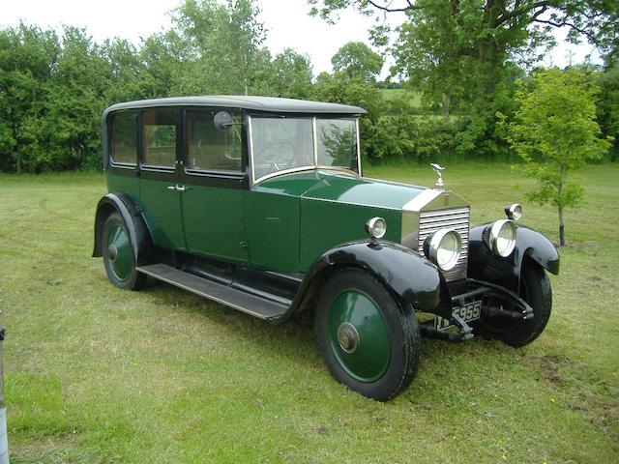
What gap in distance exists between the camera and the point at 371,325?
138 inches

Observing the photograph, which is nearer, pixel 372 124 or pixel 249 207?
pixel 249 207

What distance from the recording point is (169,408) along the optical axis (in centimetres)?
339

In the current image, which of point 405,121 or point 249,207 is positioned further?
point 405,121

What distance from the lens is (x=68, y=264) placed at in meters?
6.96

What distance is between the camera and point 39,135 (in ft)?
53.4

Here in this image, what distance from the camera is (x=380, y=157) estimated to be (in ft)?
61.0

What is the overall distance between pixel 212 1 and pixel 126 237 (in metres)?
33.5

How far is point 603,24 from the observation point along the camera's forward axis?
20.7 meters

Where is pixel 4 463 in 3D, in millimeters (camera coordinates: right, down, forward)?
(-1263, 959, 2240)

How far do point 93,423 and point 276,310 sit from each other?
152 cm

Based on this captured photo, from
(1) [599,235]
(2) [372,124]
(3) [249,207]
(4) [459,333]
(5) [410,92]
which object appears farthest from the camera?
(5) [410,92]

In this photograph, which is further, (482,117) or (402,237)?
(482,117)

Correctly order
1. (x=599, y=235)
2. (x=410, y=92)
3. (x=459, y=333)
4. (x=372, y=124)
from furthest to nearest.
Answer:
(x=410, y=92) → (x=372, y=124) → (x=599, y=235) → (x=459, y=333)

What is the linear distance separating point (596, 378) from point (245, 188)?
9.93ft

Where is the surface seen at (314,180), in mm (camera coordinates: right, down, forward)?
(44, -429, 4484)

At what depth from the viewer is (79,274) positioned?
21.4 ft

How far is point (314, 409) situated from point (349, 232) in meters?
1.28

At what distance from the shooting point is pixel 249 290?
477 centimetres

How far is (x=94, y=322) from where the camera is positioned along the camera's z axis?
487cm

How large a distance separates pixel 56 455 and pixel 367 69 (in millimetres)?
41412

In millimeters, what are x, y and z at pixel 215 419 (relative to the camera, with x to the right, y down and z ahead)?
(-571, 1133, 3277)

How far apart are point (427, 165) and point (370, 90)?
3461 mm
